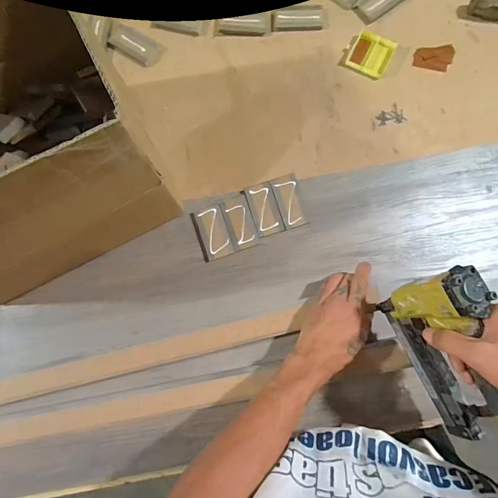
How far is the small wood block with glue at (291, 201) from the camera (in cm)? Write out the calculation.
Edge pixels: (282, 177), (297, 227)
True size ≈ 7.8 cm
Size in pixels = √((297 − 282)² + (227 − 177)²) = 52 px
Focal length ≈ 350 px
Distance from the camera = focal length × true size / size in pixels = 350 × 7.8 / 52 = 52.5 cm
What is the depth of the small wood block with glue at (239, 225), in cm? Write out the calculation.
Edge pixels: (231, 197), (248, 248)
True size ≈ 8.0 cm
Size in pixels = √((248 − 231)² + (248 − 197)²) = 54 px
Distance from the camera = focal length × true size / size in pixels = 350 × 8.0 / 54 = 51.9 cm
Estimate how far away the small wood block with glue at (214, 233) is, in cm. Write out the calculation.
Edge pixels: (204, 209), (220, 258)
True size ≈ 7.7 cm
Size in pixels = √((220 − 204)² + (258 − 209)²) = 52 px
Distance from the camera = focal length × true size / size in pixels = 350 × 7.7 / 52 = 51.8 cm
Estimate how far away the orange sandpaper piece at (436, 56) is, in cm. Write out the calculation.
Edge pixels: (413, 58), (453, 58)
True size ≈ 6.7 cm
Size in pixels = 453 − 413 = 40 px
Distance from the camera = focal length × true size / size in pixels = 350 × 6.7 / 40 = 58.6 cm
